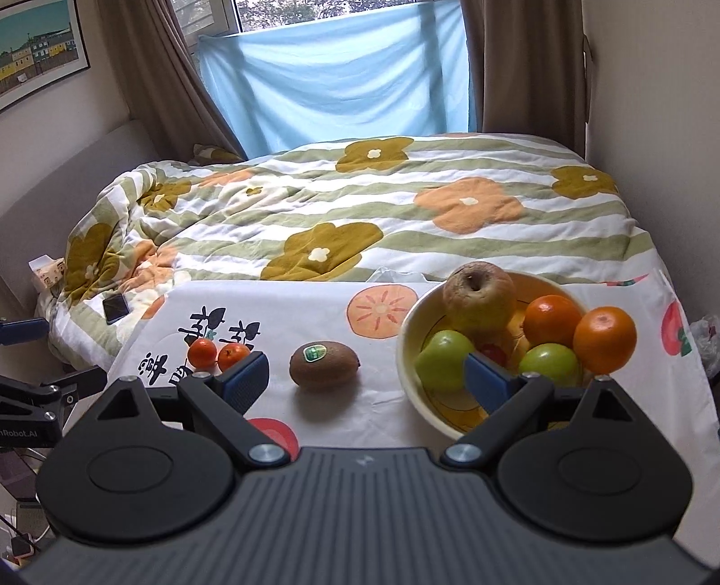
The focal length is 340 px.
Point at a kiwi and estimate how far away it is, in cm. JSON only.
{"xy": [318, 364], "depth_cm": 29.5}
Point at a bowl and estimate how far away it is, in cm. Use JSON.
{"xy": [456, 413], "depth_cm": 26.4}
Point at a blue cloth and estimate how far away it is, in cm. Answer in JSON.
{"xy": [386, 72], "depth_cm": 132.9}
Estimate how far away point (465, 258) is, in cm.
69.5
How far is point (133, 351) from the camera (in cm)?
38.4
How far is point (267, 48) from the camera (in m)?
1.288
